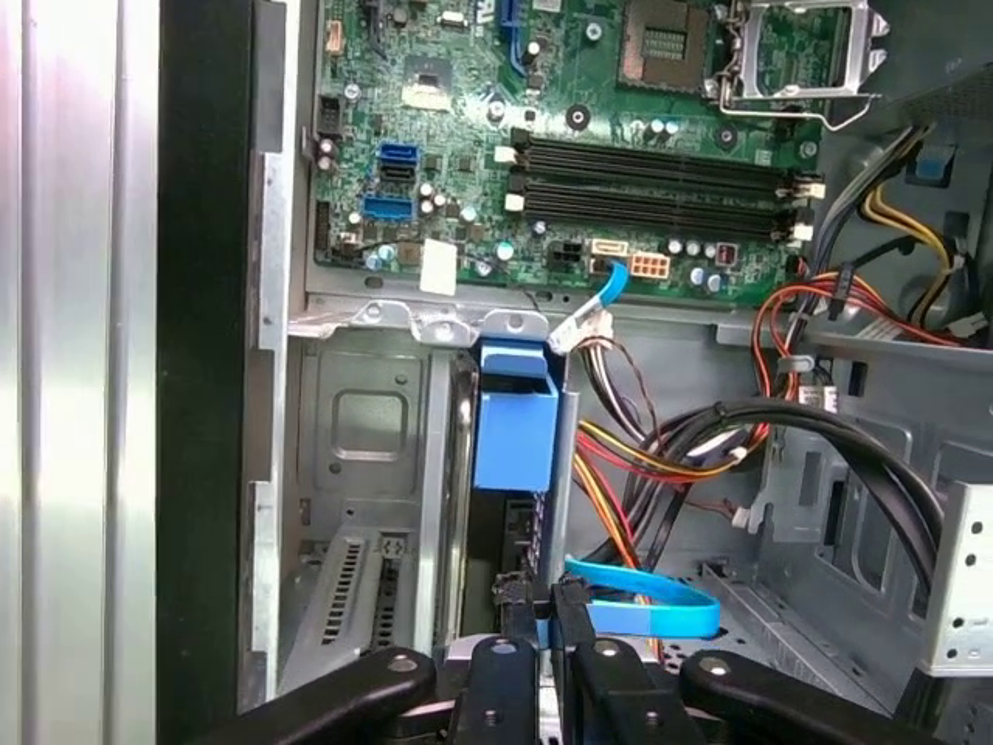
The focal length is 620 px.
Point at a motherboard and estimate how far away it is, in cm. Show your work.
Position in the image: (546, 140)
Endpoints: (314, 136), (817, 156)
Size in pixels = sqrt((817 - 314)^2 + (156 - 136)^2) = 503 px
True size: about 24.8 cm
Depth = focal length * true size / size in pixels = 620 * 24.8 / 503 = 30.6 cm
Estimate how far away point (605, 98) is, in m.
0.295
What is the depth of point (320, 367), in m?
0.310
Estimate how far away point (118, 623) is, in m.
0.319
